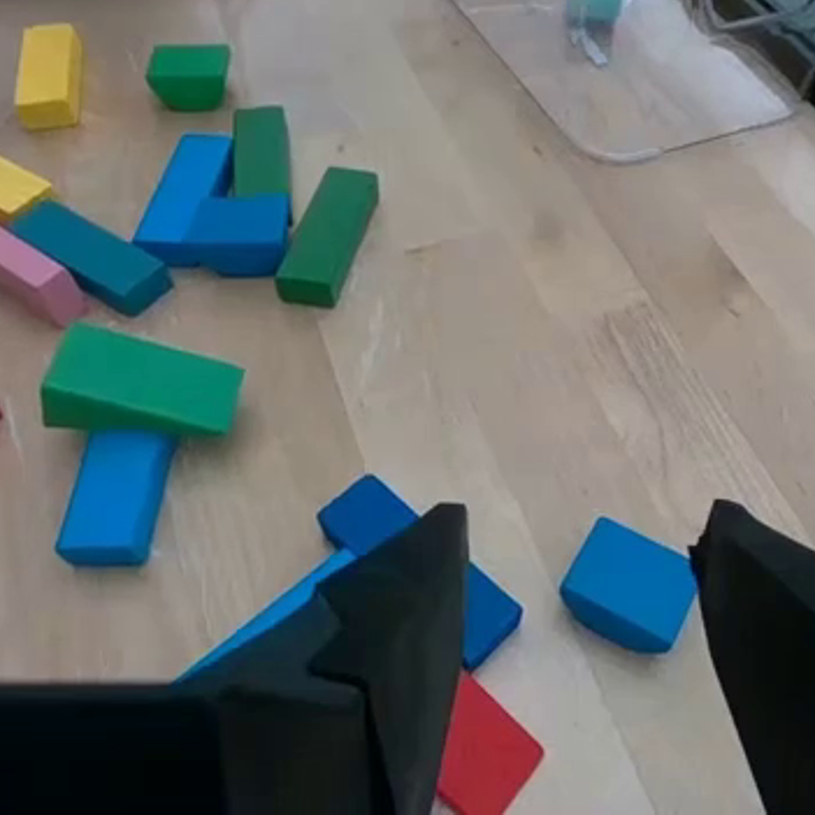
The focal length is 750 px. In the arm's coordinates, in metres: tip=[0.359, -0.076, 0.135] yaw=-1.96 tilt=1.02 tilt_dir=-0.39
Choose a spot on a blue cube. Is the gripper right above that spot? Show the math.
Blue cube: at (628, 583)
Going straight down, the gripper lands at: (555, 761)
Offset right in the picture ≈ 0.023 m
Offset up in the picture ≈ 0.047 m
Picture right, in the arm's axes = (cos(yaw), sin(yaw)) = (cos(-1.96), sin(-1.96)) = (-0.379, -0.925)
Picture up, in the arm's axes = (-sin(yaw), cos(yaw)) = (0.925, -0.379)
Move = offset right * picture right + offset up * picture up = 0.023 * (-0.379, -0.925) + 0.047 * (0.925, -0.379) = (0.035, -0.039) m
New position = tip + move = (0.359, -0.076) + (0.035, -0.039) = (0.394, -0.115) m
Length of the move = sqrt(0.035^2 + (-0.039)^2) = 0.052 m
Lined up (within 0.02 m)? 0.052 >= 0.02, so no
